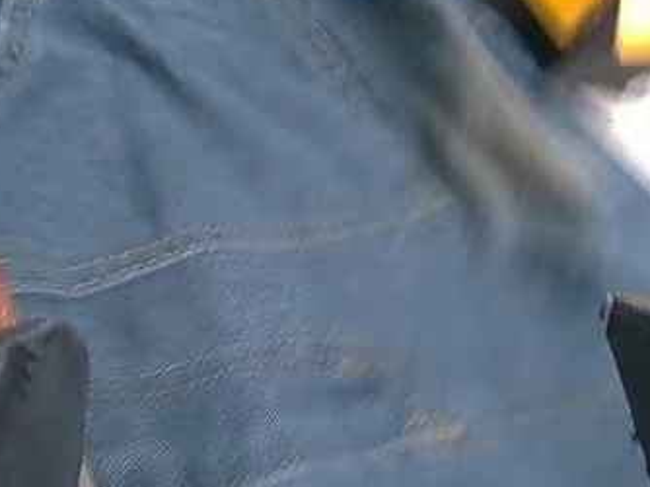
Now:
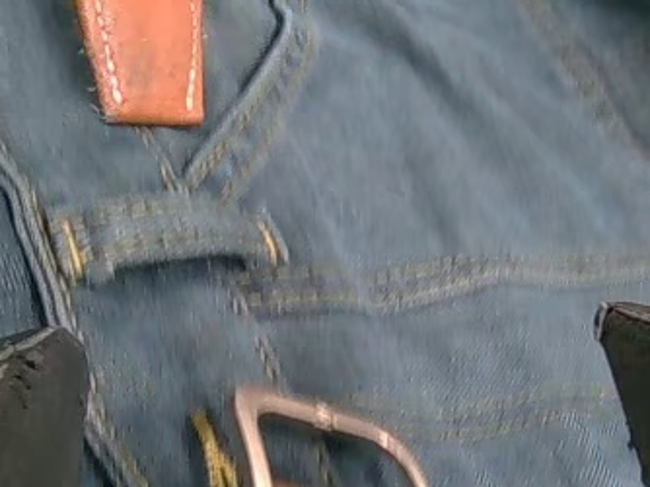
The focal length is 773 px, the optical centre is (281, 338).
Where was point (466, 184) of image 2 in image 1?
[182, 168]
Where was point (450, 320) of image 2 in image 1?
[141, 292]
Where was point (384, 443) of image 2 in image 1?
hidden
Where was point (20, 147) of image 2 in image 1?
out of view
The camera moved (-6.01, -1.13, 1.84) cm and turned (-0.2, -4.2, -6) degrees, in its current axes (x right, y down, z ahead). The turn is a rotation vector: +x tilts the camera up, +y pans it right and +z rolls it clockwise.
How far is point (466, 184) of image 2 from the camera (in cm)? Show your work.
In image 1: (182, 168)
Lens distortion: small
Corrected for the turn = (182, 168) rotated by (0.2, 4.2, 6) degrees = (257, 160)
Disparity in x = 257 - 466 = -209 px
Pixels from centre = 257 - 281 = -24 px
Depth = (focal length × move right - pixels from centre × move ahead) / disparity = (773 × (-6.01) - (-24) × 1.84) / (-209) = (-4645.73 - (-44.16)) / (-209) = -4601.57 / (-209) = 22.0 cm
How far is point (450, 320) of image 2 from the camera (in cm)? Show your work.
In image 1: (141, 292)
Lens distortion: small
Corrected for the turn = (141, 292) rotated by (0.2, 4.2, 6) degrees = (204, 278)
Disparity in x = 204 - 450 = -246 px
Pixels from centre = 204 - 281 = -77 px
Depth = (focal length × move right - pixels from centre × move ahead) / disparity = (773 × (-6.01) - (-77) × 1.84) / (-246) = (-4645.73 - (-141.68)) / (-246) = -4504.05 / (-246) = 18.3 cm
